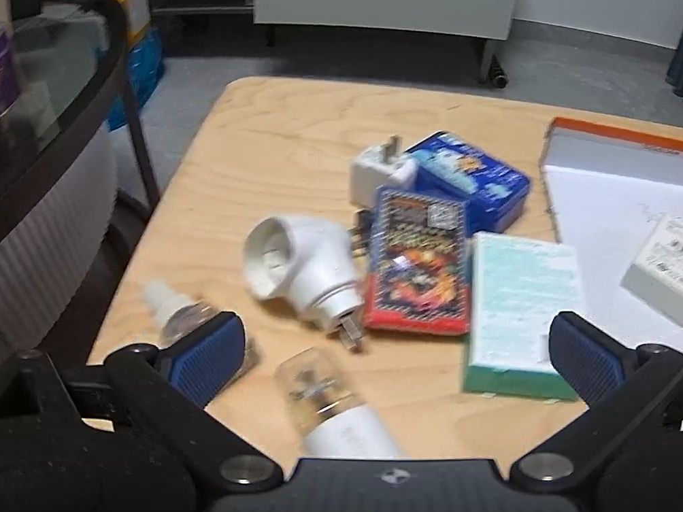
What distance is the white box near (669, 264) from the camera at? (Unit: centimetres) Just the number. 31.8
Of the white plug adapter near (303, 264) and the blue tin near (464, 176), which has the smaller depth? white plug adapter
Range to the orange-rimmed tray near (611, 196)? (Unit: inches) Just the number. 16.2
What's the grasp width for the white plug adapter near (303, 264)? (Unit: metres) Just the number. 0.075
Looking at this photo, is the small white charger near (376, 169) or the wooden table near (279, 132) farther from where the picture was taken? wooden table
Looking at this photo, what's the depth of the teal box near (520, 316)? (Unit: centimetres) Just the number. 27.3
